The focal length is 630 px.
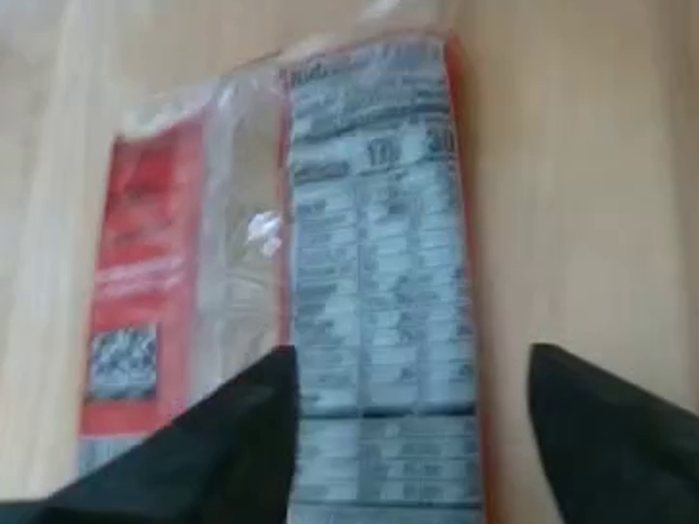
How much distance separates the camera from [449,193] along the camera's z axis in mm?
136

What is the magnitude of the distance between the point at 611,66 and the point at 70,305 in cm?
16.5

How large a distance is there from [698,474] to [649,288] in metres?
0.070

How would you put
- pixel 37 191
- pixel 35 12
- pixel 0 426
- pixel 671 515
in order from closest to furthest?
pixel 671 515 → pixel 0 426 → pixel 37 191 → pixel 35 12

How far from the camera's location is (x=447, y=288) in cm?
13.1

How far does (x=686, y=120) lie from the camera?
0.130 metres

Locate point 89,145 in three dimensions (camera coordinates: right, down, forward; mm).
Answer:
(-86, -39, 209)

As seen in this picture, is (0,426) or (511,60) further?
(0,426)

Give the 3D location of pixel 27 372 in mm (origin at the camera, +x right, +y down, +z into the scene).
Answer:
(-100, 34, 194)

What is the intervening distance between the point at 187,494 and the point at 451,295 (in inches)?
3.17

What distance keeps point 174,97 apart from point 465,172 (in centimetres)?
10.0

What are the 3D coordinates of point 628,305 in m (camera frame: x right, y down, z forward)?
(0.057, 0.009, 0.125)

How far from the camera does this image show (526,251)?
0.137 m

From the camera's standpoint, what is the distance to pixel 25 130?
0.226 metres

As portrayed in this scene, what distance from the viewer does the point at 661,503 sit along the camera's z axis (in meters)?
0.066

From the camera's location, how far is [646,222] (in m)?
0.128

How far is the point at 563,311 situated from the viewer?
0.428 ft

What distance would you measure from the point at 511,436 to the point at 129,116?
0.505ft

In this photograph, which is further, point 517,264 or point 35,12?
point 35,12

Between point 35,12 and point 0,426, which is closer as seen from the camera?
point 0,426

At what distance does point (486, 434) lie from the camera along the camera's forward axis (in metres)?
0.130

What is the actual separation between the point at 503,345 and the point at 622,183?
0.043m

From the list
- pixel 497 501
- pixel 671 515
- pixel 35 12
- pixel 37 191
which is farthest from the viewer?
pixel 35 12
